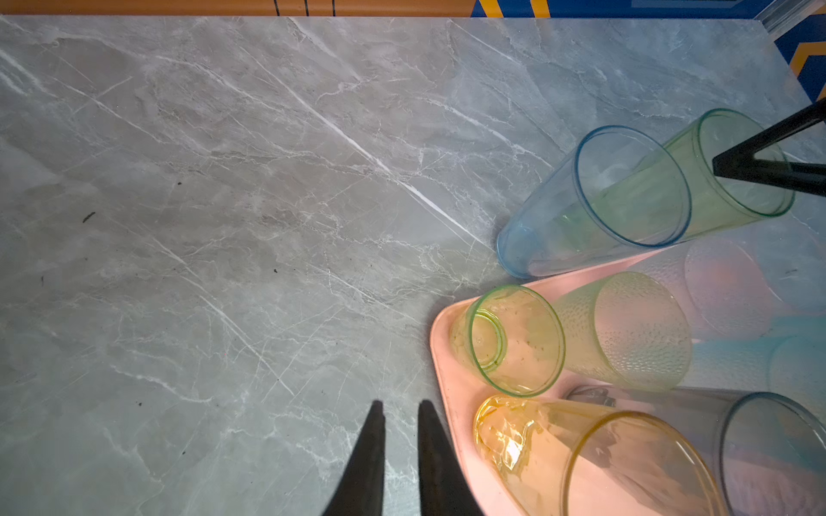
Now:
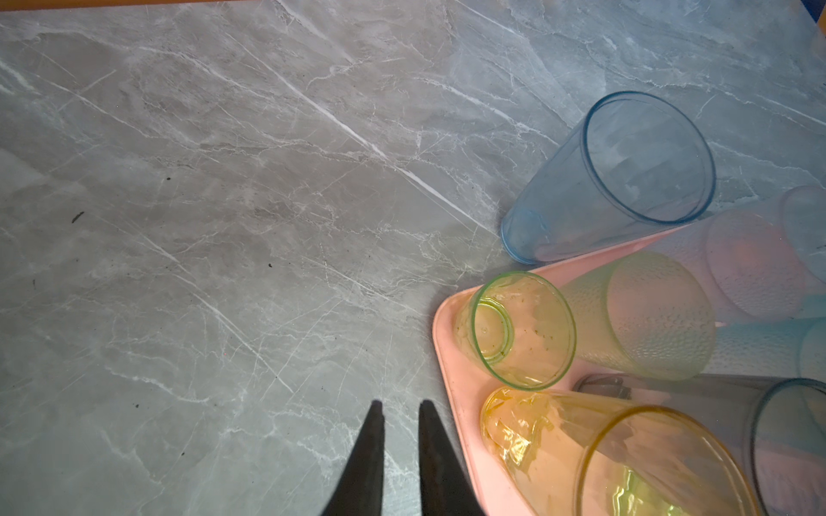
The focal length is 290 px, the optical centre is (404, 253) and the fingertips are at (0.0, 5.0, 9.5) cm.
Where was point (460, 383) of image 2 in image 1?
[455, 391]
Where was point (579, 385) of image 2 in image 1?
[568, 395]
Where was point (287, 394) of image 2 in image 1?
[288, 396]
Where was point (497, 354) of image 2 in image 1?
[491, 363]
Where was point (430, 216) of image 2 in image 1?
[430, 229]
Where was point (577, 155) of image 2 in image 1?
[569, 180]
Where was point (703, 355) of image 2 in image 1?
[680, 369]
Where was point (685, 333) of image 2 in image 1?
[665, 348]
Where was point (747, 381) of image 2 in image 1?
[719, 394]
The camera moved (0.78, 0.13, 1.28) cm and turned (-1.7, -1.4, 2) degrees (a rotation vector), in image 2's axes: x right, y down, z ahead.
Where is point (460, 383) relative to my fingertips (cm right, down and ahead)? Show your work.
Same point in image 1: (455, 391)
Lens distortion: small
Corrected for the turn = (455, 391) rotated by (1.7, 1.4, -2) degrees = (466, 379)
Parallax in x = 466 − 460 = 6 px, too small to triangulate
Estimated depth ≈ 25.5 cm
Right of the camera ≈ 5.0 cm
Down from the camera ≈ 10.8 cm
Offset = (right, down, depth) − fingertips = (5.0, 10.8, 25.5) − (0.0, 5.0, 9.5) = (5.0, 5.8, 16.0) cm
Between the fingers? no
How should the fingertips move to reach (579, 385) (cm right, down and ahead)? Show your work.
Same point in image 1: (568, 395)
Lens distortion: small
Corrected for the turn = (568, 395) rotated by (1.7, 1.4, -2) degrees = (580, 381)
Parallax in y = 381 − 385 = -4 px, too small to triangulate
Estimated depth ≈ 26.4 cm
Right of the camera ≈ 16.0 cm
Down from the camera ≈ 11.3 cm
Offset = (right, down, depth) − fingertips = (16.0, 11.3, 26.4) − (0.0, 5.0, 9.5) = (16.0, 6.3, 16.9) cm
Between the fingers? no
